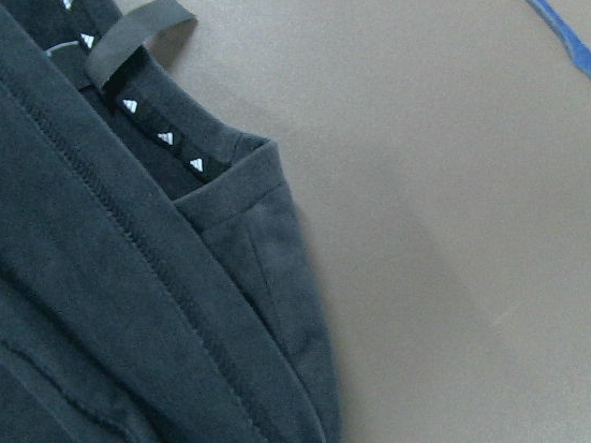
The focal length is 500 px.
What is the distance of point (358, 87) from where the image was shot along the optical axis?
21.2 centimetres

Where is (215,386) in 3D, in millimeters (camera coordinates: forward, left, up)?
(171, 28, -57)

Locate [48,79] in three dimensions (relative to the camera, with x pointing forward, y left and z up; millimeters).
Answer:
(181, 92, 53)

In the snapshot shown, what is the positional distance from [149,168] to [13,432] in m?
0.114

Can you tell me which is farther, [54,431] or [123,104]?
[123,104]

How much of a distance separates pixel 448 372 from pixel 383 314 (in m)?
0.035

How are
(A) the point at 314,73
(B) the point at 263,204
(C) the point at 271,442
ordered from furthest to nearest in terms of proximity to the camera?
(A) the point at 314,73
(B) the point at 263,204
(C) the point at 271,442

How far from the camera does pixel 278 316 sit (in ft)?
0.607

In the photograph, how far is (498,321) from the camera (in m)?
0.204

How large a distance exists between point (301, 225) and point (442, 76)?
8.7 cm

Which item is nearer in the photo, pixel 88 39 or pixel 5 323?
pixel 5 323

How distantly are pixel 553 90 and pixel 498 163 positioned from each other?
39 mm

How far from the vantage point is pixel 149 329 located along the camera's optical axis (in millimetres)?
174

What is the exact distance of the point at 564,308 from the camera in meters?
0.205

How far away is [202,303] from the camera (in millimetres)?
174

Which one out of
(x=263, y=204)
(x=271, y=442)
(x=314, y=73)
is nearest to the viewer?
(x=271, y=442)

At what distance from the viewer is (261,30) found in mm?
215

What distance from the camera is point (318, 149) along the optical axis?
0.210 metres

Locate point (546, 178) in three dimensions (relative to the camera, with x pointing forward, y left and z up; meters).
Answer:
(0.209, -0.104, 0.018)

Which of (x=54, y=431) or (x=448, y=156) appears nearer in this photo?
(x=54, y=431)

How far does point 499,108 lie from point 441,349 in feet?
0.338

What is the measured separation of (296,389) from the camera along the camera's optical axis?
0.174m

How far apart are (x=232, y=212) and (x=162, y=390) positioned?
0.069 m
